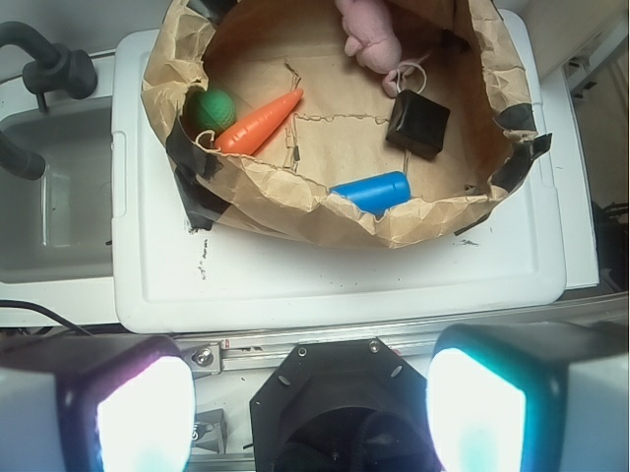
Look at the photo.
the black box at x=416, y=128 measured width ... 4.9 cm
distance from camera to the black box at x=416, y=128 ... 27.0 cm
